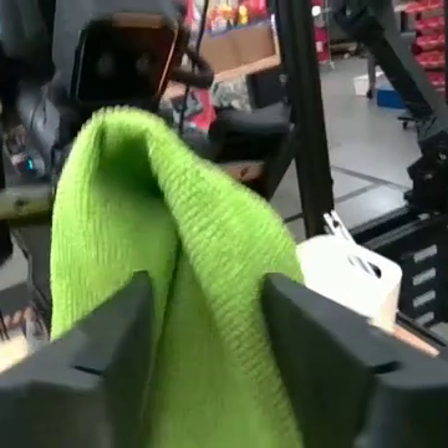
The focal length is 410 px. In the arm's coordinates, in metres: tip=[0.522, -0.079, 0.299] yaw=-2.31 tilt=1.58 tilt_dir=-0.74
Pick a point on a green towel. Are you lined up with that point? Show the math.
Green towel: pixel (156, 215)
Spot straight below the gripper: (212, 299)
Offset right in the picture ≈ -0.010 m
Offset up in the picture ≈ 0.010 m
Picture right, in the arm's axes = (cos(yaw), sin(yaw)) = (cos(-2.31), sin(-2.31)) = (-0.674, -0.739)
Picture up, in the arm's axes = (-sin(yaw), cos(yaw)) = (0.739, -0.674)
Move = offset right * picture right + offset up * picture up = -0.010 * (-0.674, -0.739) + 0.010 * (0.739, -0.674) = (0.014, 0.001) m
Target = tip + move = (0.522, -0.079) + (0.014, 0.001) = (0.536, -0.078) m
Length of the move = sqrt(0.014^2 + 0.001^2) = 0.014 m
Lined up (within 0.02 m)? 0.014 < 0.02, so yes
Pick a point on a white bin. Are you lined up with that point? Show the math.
White bin: pixel (364, 291)
Spot straight below the gripper: (212, 299)
Offset right in the picture ≈ 0.161 m
Offset up in the picture ≈ 0.344 m
Picture right, in the arm's axes = (cos(yaw), sin(yaw)) = (cos(-2.31), sin(-2.31)) = (-0.674, -0.739)
Picture up, in the arm's axes = (-sin(yaw), cos(yaw)) = (0.739, -0.674)
Move = offset right * picture right + offset up * picture up = 0.161 * (-0.674, -0.739) + 0.344 * (0.739, -0.674) = (0.146, -0.351) m
Target = tip + move = (0.522, -0.079) + (0.146, -0.351) = (0.668, -0.430) m
Length of the move = sqrt(0.146^2 + (-0.351)^2) = 0.380 m
Lined up (within 0.02 m)? 0.380 >= 0.02, so no
